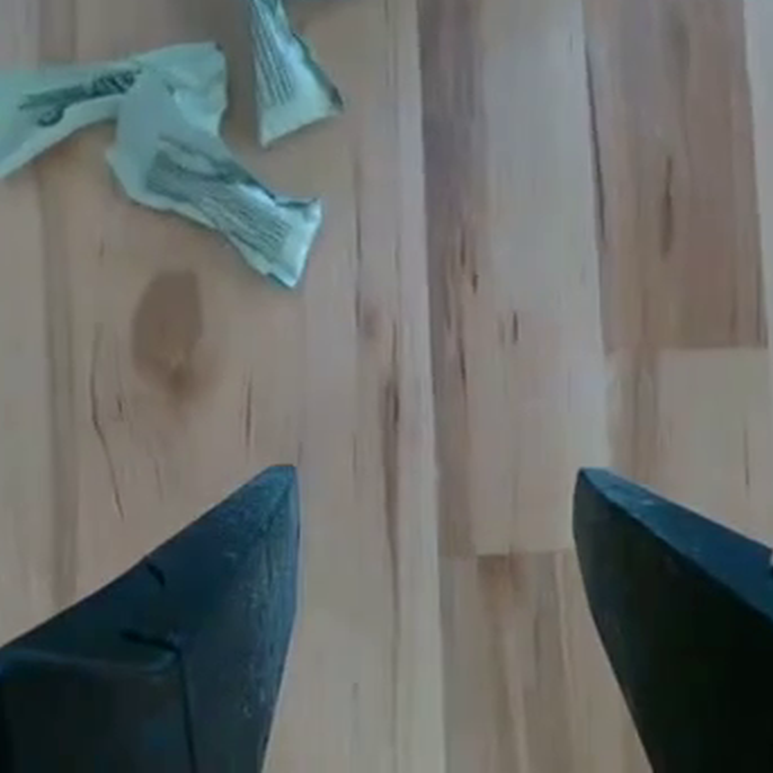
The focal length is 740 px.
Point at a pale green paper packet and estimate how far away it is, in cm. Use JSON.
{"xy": [181, 174], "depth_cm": 18.2}
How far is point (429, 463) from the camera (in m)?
0.184
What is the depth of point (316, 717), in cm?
17.9
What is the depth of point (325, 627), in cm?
18.0
